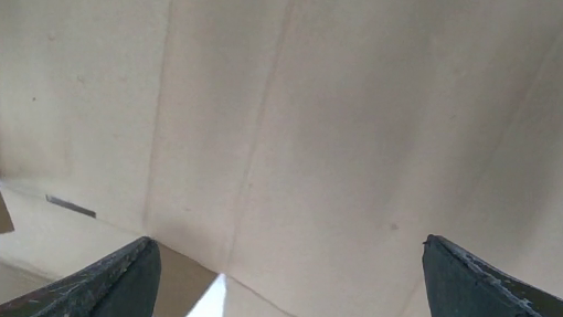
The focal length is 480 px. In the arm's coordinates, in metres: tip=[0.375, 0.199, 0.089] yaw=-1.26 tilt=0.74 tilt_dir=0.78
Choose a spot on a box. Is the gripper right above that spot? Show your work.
Box: pixel (282, 93)
Going straight down, the gripper lands at: (354, 193)
Error right in the picture: about -0.034 m
Error up in the picture: about 0.044 m
Picture right, in the arm's axes = (cos(yaw), sin(yaw)) = (cos(-1.26), sin(-1.26)) = (0.306, -0.952)
Picture up, in the arm's axes = (-sin(yaw), cos(yaw)) = (0.952, 0.306)
Move = error right * picture right + error up * picture up = -0.034 * (0.306, -0.952) + 0.044 * (0.952, 0.306) = (0.031, 0.046) m
Target = tip + move = (0.375, 0.199) + (0.031, 0.046) = (0.406, 0.245) m
Length of the move = sqrt(0.031^2 + 0.046^2) = 0.055 m
Lined up (within 0.02 m)? 0.055 >= 0.02, so no
